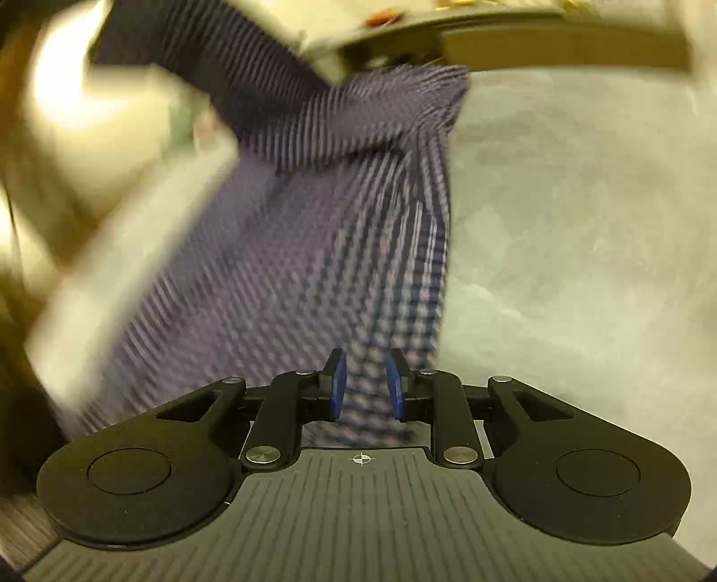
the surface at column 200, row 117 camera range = 81 inches.
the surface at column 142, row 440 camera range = 2 inches.
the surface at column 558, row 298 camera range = 8 inches.
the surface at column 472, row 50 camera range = 41 inches.
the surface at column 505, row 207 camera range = 10 inches.
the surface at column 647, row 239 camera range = 7 inches.
